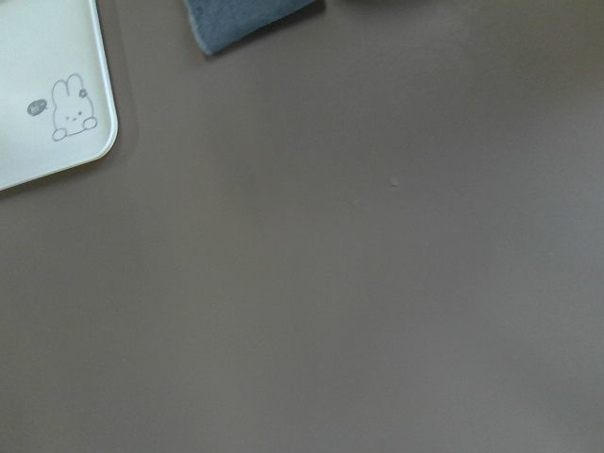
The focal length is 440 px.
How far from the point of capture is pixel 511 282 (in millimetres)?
333

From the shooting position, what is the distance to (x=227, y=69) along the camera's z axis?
0.404m

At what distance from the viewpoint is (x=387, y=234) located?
0.359 meters

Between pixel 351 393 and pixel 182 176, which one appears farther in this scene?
pixel 182 176

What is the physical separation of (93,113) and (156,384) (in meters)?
0.275

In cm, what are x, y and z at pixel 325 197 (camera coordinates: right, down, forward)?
(1.9, -2.4, 37.5)

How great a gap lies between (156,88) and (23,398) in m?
0.360

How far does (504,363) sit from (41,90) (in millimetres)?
517

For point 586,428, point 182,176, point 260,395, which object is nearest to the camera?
point 586,428

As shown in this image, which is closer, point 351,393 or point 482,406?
point 482,406

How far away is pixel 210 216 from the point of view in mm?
407

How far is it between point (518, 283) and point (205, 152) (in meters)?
0.290

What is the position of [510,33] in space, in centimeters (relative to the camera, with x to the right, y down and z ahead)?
(16.0, -14.8, 33.6)

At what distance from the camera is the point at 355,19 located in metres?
0.369

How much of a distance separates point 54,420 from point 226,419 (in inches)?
7.92

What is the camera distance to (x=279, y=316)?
386 mm

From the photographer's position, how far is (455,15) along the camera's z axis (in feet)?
1.140

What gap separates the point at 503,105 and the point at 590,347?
7.53 inches

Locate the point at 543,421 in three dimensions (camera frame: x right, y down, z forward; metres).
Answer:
(0.179, 0.147, 0.324)

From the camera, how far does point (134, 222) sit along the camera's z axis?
43.1cm

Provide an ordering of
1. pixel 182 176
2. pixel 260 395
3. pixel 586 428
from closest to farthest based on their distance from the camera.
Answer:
pixel 586 428 → pixel 260 395 → pixel 182 176

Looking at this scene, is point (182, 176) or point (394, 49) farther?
point (182, 176)

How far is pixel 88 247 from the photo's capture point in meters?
0.446
